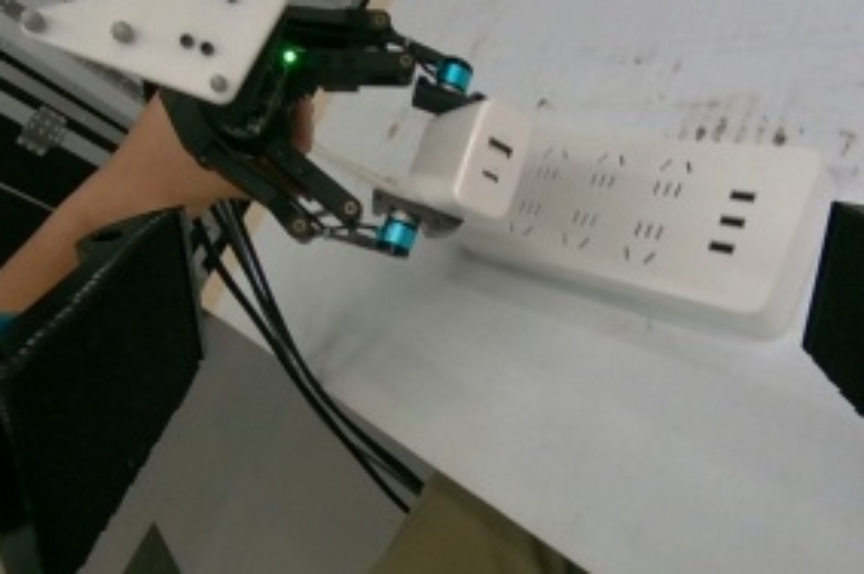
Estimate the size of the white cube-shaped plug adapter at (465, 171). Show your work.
Physical span ≈ 4.8 cm
Opposite edges: (451, 214), (489, 101)
Span in pixels = sqrt((489 - 451)^2 + (214 - 101)^2) = 119 px
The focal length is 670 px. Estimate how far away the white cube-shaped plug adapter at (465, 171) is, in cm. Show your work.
Depth = focal length * physical span / span in pixels = 670 * 4.8 / 119 = 27.0 cm
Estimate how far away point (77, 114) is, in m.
1.792
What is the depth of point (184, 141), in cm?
27.1
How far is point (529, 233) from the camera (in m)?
0.396
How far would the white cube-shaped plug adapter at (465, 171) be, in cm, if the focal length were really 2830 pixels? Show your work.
Depth = focal length * physical span / span in pixels = 2830 * 4.8 / 119 = 114.2 cm
